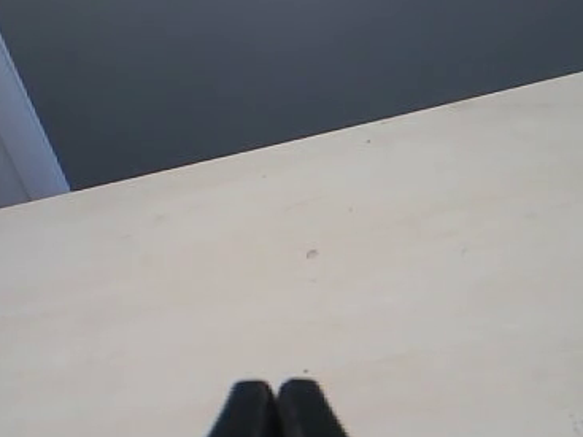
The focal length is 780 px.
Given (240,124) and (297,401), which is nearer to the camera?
(297,401)

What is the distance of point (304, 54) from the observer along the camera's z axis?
998 mm

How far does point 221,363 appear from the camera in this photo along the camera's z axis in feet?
1.483

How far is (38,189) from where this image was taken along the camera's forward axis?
107.8 centimetres

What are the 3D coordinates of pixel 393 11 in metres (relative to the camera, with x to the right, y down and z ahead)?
(0.125, -0.254, 0.975)

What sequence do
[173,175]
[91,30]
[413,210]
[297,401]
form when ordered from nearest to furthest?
[297,401]
[413,210]
[173,175]
[91,30]

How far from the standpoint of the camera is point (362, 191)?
1.942 feet

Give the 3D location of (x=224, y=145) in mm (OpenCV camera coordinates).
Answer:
(-91, -100, 1066)

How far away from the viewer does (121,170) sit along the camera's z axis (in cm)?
107.0

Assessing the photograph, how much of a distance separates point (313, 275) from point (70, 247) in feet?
0.751

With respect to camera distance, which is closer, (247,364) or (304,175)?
(247,364)

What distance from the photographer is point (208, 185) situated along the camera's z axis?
26.38 inches

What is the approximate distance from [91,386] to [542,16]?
0.767m

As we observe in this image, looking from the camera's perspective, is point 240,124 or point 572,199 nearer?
point 572,199

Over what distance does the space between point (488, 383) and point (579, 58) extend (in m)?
0.753

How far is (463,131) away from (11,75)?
614mm

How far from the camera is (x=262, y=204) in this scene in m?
0.614

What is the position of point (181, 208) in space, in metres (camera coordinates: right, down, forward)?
(-0.091, -0.008, 0.642)

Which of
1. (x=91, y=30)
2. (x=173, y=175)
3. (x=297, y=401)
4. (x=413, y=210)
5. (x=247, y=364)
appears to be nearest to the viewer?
(x=297, y=401)

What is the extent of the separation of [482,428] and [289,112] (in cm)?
72.7

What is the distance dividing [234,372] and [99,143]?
672 millimetres

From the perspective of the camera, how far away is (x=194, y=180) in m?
0.688

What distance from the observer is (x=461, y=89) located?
104.8cm
